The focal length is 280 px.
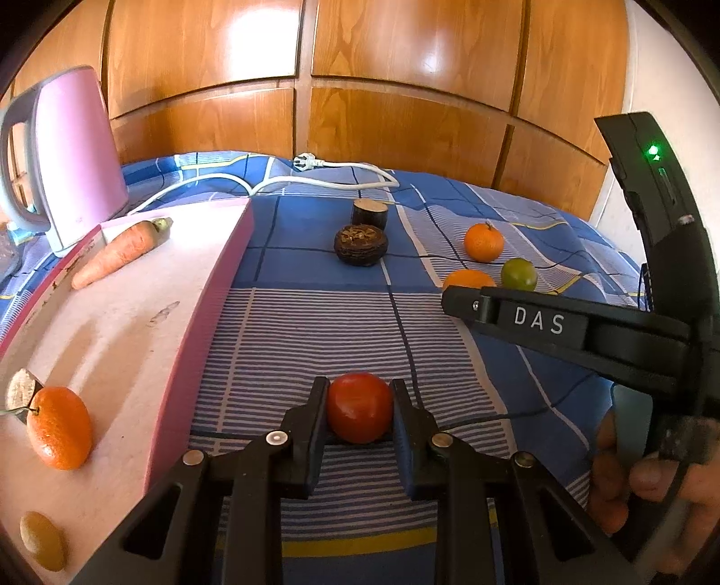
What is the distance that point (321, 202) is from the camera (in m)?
0.281

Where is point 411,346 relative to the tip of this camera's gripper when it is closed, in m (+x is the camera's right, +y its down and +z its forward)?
(0.031, -0.016, 0.025)

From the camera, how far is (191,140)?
0.339m

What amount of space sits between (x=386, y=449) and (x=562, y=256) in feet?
1.060

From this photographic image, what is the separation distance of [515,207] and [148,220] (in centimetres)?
52.4

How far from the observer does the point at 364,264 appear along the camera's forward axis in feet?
0.694

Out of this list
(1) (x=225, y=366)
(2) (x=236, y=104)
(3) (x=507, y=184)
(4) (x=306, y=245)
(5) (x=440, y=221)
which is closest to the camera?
(1) (x=225, y=366)

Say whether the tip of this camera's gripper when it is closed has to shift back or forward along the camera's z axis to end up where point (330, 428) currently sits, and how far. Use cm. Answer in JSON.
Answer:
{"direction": "back", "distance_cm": 2.3}

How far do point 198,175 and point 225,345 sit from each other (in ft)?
1.257

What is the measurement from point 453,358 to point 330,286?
9.4 centimetres

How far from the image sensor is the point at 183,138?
0.332 metres

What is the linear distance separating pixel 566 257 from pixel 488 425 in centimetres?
27.3

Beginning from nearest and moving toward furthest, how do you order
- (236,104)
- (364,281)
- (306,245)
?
1. (364,281)
2. (306,245)
3. (236,104)

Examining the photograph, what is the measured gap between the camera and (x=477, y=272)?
175 mm

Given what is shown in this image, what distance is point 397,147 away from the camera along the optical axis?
0.417 meters

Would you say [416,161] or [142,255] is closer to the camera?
[142,255]

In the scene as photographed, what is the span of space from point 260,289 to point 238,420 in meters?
0.096

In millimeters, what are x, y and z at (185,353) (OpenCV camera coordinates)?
(-71, 17, 98)

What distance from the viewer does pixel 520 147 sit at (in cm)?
41.8

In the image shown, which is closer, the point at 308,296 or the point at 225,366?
the point at 225,366

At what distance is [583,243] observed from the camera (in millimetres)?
354

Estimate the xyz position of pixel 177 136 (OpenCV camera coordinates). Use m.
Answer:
(-0.310, -0.304, 0.326)

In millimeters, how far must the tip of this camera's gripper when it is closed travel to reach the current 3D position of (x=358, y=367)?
13

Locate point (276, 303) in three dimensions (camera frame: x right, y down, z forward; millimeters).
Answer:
(-51, -7, 171)

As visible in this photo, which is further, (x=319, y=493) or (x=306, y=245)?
(x=306, y=245)

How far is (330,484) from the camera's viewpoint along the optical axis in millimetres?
94

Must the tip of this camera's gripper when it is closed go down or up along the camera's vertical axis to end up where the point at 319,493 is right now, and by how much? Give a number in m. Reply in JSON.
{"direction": "down", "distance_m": 0.035}
